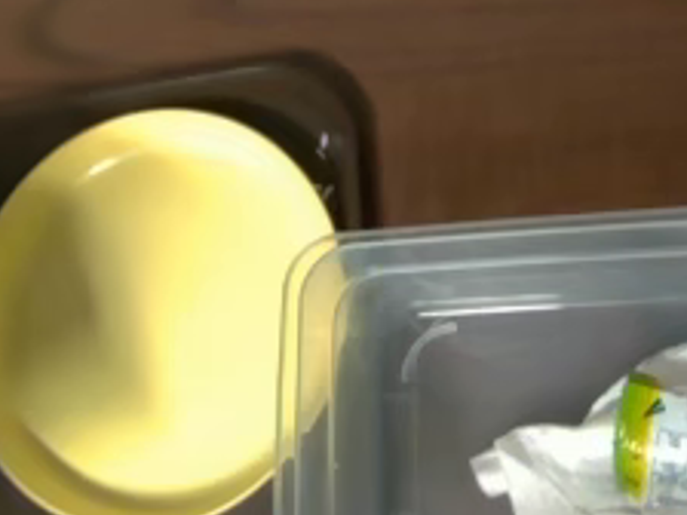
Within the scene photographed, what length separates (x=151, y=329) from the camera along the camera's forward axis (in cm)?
44.9

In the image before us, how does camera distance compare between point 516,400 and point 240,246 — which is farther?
point 240,246

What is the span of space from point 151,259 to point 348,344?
0.144m

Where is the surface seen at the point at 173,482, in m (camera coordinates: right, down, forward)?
(-0.073, 0.096, 0.431)

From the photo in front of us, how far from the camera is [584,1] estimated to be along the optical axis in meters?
0.430

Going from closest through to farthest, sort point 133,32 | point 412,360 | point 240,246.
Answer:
point 412,360 < point 240,246 < point 133,32

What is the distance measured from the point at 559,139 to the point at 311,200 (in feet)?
0.352

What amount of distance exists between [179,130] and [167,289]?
2.90 inches

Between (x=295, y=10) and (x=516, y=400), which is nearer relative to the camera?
(x=516, y=400)

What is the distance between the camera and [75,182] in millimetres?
474

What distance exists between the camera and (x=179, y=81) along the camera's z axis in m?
0.475

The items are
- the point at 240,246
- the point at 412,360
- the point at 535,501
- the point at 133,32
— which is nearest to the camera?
the point at 535,501

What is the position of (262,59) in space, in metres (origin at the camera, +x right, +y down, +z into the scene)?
(-0.039, -0.095, 0.467)

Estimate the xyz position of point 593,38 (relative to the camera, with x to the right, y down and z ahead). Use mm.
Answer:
(106, -94, 425)

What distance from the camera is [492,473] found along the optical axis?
0.382m

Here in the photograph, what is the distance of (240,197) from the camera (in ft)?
1.477

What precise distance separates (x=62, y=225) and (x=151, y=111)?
72 millimetres

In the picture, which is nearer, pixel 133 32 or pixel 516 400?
pixel 516 400

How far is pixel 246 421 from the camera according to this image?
0.427 meters

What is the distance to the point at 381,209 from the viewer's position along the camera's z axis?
1.428ft

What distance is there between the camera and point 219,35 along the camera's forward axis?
478mm

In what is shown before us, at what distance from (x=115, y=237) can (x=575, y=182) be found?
210 mm

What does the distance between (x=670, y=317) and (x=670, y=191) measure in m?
0.052
